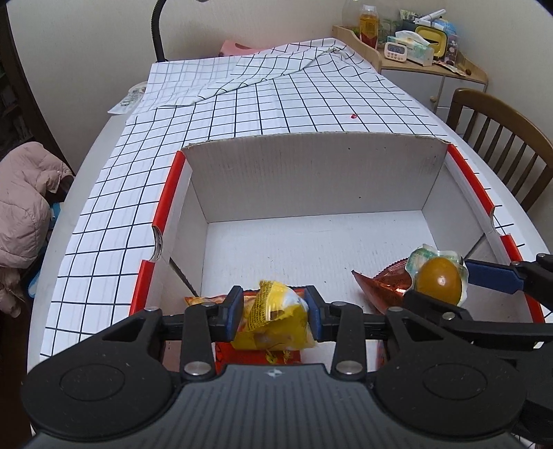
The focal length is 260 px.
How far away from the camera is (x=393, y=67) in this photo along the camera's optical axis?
623 millimetres

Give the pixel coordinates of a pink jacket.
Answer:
[24, 193]

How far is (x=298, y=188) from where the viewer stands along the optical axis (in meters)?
0.271

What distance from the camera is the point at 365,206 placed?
294mm

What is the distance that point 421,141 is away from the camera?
0.729ft

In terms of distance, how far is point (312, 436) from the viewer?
0.127 feet

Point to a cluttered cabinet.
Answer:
(412, 83)

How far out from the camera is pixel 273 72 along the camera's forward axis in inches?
24.76

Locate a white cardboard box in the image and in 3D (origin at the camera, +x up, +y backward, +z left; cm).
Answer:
(311,172), at (5.8, -25.6, -3.8)

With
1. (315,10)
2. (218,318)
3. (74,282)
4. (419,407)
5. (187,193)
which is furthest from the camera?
(315,10)

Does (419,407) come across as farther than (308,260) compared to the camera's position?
No

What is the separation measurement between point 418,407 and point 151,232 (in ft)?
1.082

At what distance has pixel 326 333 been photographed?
0.312 feet

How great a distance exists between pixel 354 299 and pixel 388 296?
59 millimetres

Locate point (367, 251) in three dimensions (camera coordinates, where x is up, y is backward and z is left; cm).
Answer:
(-2.4, -27.2, -10.3)

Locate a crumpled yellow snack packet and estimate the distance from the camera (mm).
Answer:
(272,325), 125 mm

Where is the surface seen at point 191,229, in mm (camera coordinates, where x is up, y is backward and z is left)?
(0, -245, 81)

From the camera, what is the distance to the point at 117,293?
10.07 inches

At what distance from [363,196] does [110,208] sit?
0.361m

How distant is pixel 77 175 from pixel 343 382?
577 millimetres

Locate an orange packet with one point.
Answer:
(198,299)

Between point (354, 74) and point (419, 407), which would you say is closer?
point (419, 407)
